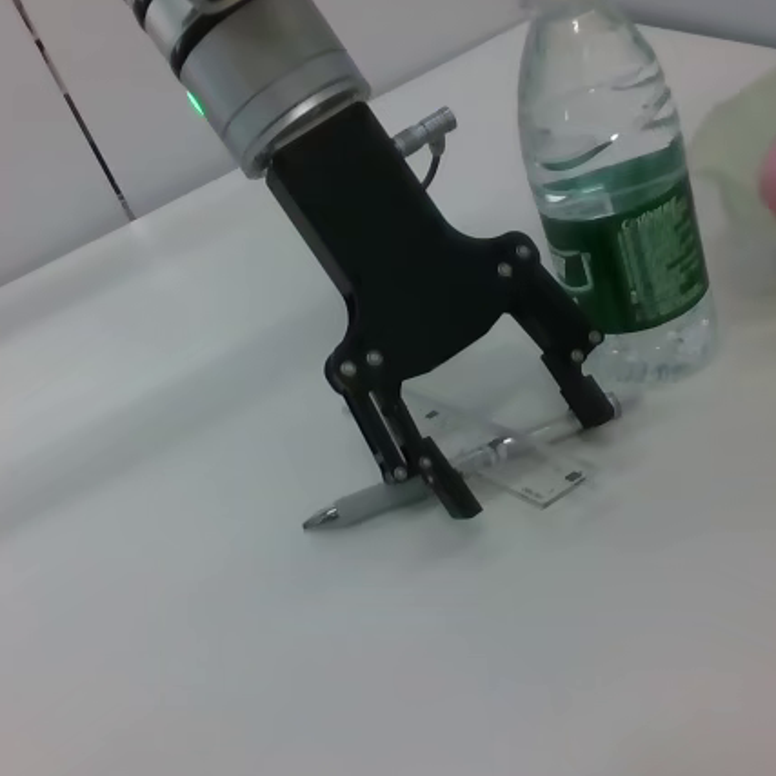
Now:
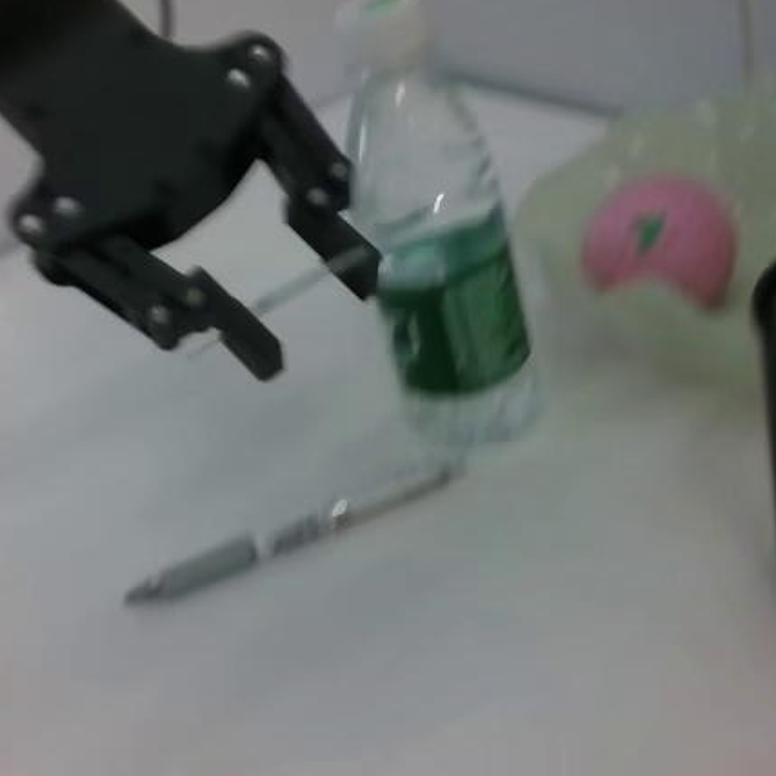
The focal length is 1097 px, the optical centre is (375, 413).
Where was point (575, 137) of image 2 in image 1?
[745, 68]
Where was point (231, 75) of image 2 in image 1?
moved
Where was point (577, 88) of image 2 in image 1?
[747, 17]
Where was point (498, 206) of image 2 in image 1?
[677, 139]
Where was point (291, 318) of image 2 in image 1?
hidden
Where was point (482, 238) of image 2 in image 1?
[659, 172]
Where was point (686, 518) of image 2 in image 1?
out of view
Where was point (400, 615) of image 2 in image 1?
[574, 547]
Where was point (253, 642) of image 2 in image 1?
[428, 570]
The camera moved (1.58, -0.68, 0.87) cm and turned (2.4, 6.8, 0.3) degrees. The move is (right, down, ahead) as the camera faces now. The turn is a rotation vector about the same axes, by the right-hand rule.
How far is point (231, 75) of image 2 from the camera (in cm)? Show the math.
Same point in image 1: it moved, so can't triangulate
Estimated depth ≈ 34.0 cm
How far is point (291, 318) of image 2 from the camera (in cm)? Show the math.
Same point in image 1: hidden, so can't triangulate
Estimated depth ≈ 62.0 cm
